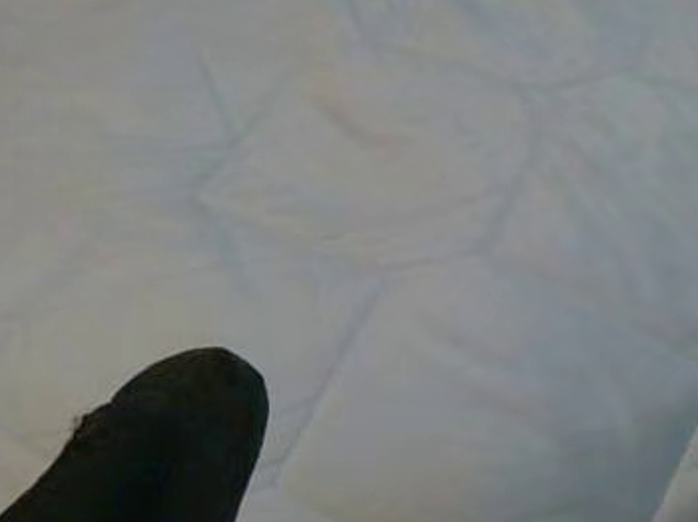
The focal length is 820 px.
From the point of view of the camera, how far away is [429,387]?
0.268m

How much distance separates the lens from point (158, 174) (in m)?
0.344

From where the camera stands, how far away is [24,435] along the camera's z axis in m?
0.278

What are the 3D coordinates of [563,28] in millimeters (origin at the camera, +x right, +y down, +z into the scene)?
(94, -101, 357)

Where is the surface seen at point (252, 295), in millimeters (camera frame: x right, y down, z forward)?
(-34, 13, 297)

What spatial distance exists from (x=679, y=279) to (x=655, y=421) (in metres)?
0.052

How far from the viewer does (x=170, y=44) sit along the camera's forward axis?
0.397m

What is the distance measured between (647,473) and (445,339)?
8.2 cm

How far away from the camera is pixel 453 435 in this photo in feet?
0.856

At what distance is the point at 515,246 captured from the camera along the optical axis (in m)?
0.291

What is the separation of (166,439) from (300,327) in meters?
0.206

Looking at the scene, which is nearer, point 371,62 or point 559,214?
point 559,214

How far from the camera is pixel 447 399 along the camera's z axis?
26.5 centimetres

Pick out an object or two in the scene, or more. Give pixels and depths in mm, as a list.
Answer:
- quilted cover [401,210]: 310 mm

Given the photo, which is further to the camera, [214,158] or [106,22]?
[106,22]

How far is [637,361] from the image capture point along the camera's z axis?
0.879 ft

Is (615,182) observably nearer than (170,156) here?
Yes
